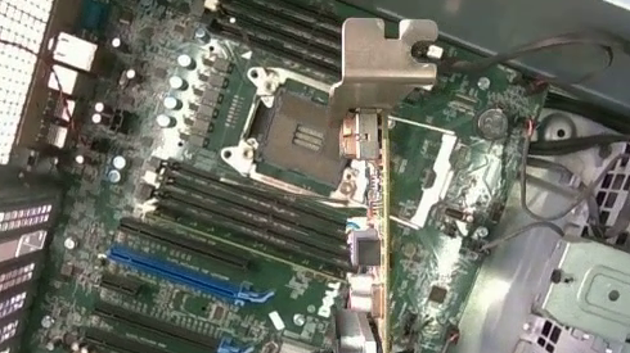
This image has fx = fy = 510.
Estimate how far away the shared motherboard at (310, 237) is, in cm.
34.7
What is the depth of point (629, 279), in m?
0.276
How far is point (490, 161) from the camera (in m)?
0.347
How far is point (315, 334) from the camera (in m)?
0.356
